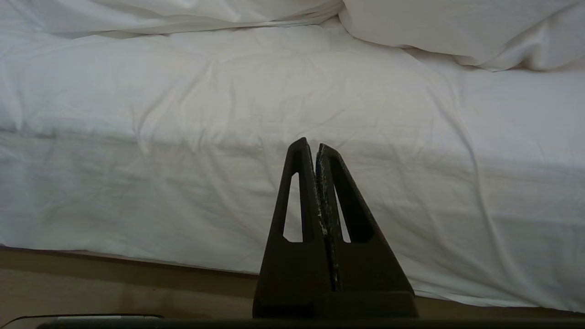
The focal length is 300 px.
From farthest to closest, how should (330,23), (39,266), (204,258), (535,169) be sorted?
(39,266), (330,23), (204,258), (535,169)

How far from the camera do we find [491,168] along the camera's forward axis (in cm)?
29.1

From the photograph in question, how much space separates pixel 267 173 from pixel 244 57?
17.3 cm

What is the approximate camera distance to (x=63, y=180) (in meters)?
0.38

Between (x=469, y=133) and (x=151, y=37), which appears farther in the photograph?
(x=151, y=37)

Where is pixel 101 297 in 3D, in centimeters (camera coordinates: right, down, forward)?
(-47.3, 32.4, 73.0)

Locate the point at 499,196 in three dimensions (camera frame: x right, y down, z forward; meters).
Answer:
(0.209, 0.030, 0.297)

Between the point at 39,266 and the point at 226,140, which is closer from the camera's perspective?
the point at 226,140

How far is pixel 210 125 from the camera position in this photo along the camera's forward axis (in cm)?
32.3

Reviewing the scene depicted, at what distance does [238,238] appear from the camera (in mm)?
392

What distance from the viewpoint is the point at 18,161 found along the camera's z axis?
37.8cm

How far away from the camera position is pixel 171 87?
353mm

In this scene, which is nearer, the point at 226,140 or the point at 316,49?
the point at 226,140

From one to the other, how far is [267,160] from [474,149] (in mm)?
211

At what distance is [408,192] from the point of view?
31.3 centimetres

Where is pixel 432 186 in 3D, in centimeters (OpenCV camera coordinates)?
(14.5, 2.1, 30.7)

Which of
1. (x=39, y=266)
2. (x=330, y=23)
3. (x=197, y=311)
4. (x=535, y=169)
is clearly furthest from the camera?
(x=39, y=266)

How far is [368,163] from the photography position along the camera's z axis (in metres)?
0.31

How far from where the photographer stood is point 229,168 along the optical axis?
330 millimetres

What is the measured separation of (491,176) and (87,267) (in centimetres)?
92.7

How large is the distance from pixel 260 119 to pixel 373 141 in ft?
0.40

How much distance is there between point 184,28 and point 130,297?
2.138 feet

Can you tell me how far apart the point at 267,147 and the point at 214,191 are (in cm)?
8.9
